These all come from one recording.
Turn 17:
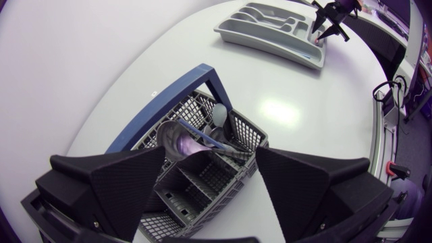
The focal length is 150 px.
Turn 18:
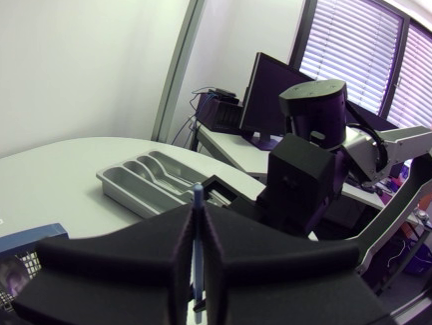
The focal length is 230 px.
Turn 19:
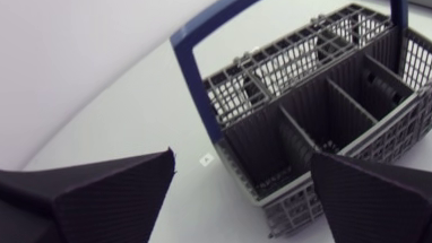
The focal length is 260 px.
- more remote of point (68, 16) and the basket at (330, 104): Point (68, 16)
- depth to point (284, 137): 22.8 centimetres
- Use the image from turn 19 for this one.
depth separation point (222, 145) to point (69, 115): 37.5 centimetres
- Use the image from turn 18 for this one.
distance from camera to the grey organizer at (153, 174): 70.2 centimetres
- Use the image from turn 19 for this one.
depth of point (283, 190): 17.4 centimetres
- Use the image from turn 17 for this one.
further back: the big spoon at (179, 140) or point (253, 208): Point (253, 208)
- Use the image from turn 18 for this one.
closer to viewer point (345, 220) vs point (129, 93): Point (129, 93)
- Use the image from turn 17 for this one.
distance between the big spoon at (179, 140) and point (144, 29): 64.5 centimetres
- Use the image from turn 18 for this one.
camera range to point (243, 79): 203.5 centimetres
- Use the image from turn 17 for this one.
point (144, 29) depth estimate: 58.4 centimetres
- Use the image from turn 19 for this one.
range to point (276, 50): 25.0 centimetres
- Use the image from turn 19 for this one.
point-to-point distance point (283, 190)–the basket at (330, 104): 10.5 centimetres
